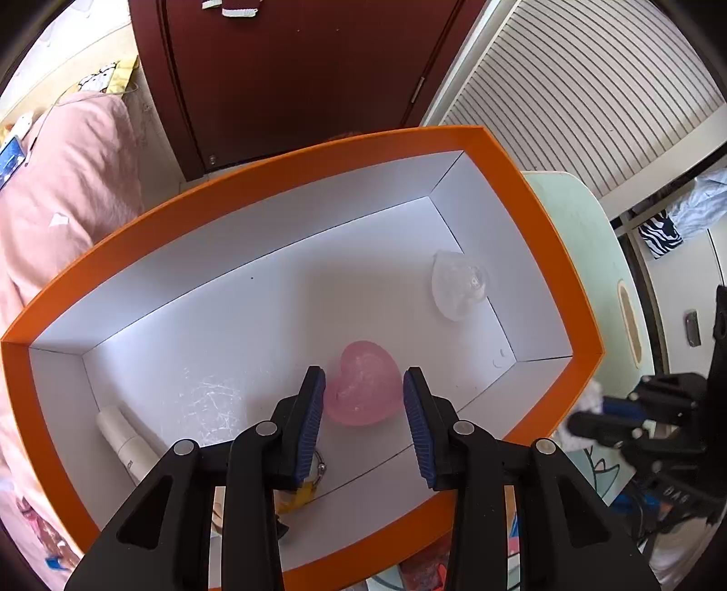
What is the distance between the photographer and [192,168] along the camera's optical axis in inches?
26.31

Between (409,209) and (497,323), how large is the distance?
0.086 meters

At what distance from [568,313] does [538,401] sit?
1.74 inches

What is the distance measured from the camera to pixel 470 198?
133 mm

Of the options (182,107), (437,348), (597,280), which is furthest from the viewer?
(182,107)

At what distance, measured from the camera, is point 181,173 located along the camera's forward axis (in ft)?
2.171

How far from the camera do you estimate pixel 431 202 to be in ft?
0.526

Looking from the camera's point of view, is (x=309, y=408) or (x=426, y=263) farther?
(x=426, y=263)

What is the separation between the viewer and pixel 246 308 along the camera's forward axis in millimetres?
126

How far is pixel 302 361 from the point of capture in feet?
0.419

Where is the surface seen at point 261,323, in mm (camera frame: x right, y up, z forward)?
(-47, -9, 127)

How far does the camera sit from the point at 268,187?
8.6cm

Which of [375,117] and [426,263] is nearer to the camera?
[426,263]

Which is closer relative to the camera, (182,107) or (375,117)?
(182,107)

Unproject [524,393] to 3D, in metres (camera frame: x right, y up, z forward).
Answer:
(0.078, -0.043, 0.114)

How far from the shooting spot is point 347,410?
124mm

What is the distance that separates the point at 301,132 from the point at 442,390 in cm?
84.9

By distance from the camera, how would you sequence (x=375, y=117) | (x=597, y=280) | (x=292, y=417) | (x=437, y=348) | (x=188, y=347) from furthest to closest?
(x=375, y=117) > (x=597, y=280) > (x=437, y=348) > (x=188, y=347) > (x=292, y=417)

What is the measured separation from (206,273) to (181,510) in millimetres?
100

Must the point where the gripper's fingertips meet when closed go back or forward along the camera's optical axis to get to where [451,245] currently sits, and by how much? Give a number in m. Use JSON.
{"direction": "forward", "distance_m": 0.028}

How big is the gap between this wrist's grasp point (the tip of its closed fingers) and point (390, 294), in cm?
4.5

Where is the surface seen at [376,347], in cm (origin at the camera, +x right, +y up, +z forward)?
(0.7, -2.1, 13.5)

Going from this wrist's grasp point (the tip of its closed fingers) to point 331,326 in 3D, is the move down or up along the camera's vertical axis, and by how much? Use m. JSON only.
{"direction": "up", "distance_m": 0.024}

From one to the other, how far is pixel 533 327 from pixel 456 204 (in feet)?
0.263

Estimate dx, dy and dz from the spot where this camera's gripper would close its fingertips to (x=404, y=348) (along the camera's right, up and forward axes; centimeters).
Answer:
(2.2, 1.2, 0.9)

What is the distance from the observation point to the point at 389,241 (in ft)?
0.489

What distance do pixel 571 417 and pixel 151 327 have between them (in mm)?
237
